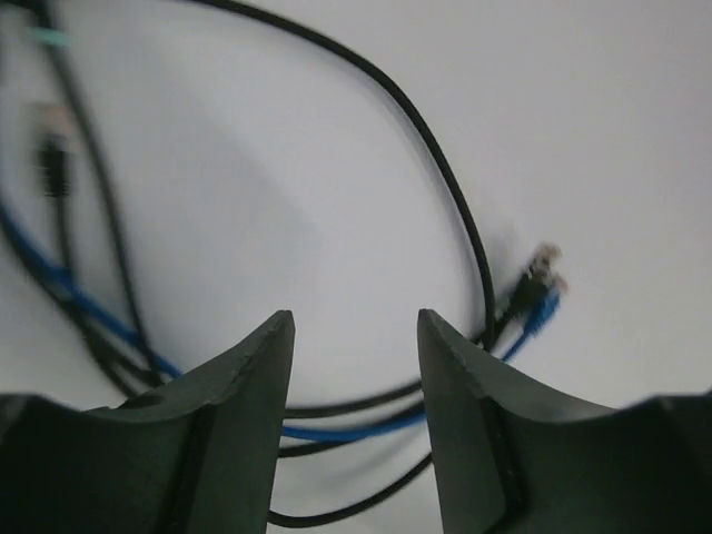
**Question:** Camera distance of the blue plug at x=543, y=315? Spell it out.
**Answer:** twenty-nine centimetres

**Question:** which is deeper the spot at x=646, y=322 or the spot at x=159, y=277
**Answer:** the spot at x=646, y=322

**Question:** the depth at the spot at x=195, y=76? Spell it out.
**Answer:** twenty-two centimetres

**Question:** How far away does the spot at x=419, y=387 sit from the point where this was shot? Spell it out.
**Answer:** twenty-nine centimetres

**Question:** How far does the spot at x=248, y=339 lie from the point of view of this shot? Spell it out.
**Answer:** twelve centimetres

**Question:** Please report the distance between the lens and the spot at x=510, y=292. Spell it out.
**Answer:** twenty-eight centimetres

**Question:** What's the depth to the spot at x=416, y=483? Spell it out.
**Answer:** thirty-one centimetres

